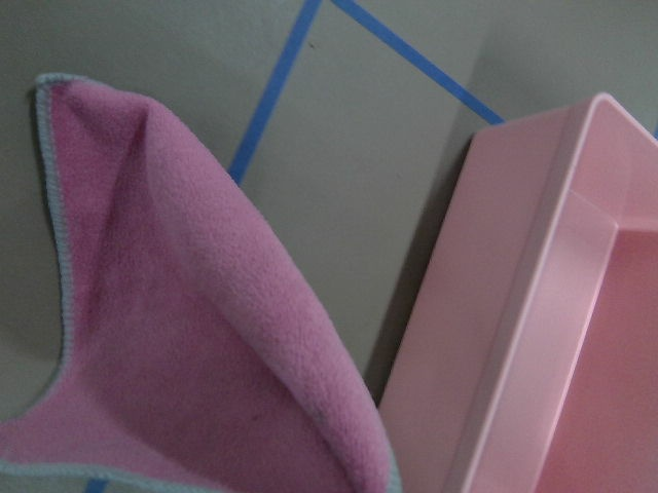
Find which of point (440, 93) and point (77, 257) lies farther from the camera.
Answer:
point (440, 93)
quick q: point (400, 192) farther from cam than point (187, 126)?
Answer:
yes
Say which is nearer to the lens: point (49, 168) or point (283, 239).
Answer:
point (49, 168)
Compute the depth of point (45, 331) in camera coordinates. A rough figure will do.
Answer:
0.25 metres
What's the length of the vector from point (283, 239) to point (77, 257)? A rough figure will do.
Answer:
0.12 metres
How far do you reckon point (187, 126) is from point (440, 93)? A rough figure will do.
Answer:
0.19 metres
